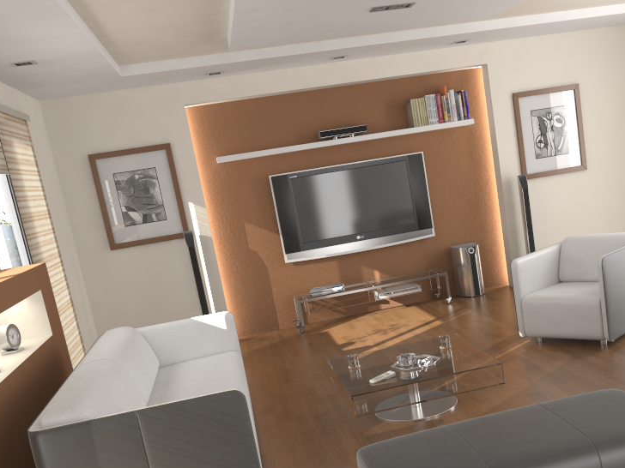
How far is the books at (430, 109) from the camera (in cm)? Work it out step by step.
Edge pixels: (429, 94), (433, 124)
True size ≈ 31.2 cm
Size in pixels = sqrt((433 - 429)^2 + (124 - 94)^2) = 30 px
Focal length ≈ 760 px
Depth = focal length * true size / size in pixels = 760 * 31.2 / 30 = 790.4 cm
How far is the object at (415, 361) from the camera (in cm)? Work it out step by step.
Edge pixels: (390, 366), (441, 358)
True size ≈ 31.2 cm
Size in pixels = sqrt((441 - 390)^2 + (366 - 358)^2) = 52 px
Depth = focal length * true size / size in pixels = 760 * 31.2 / 52 = 456.0 cm
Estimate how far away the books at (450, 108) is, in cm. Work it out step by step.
Edge pixels: (448, 90), (451, 121)
True size ≈ 32.0 cm
Size in pixels = sqrt((451 - 448)^2 + (121 - 90)^2) = 31 px
Depth = focal length * true size / size in pixels = 760 * 32.0 / 31 = 784.5 cm
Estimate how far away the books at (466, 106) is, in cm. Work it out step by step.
Edge pixels: (464, 90), (468, 118)
True size ≈ 29.5 cm
Size in pixels = sqrt((468 - 464)^2 + (118 - 90)^2) = 28 px
Depth = focal length * true size / size in pixels = 760 * 29.5 / 28 = 800.7 cm
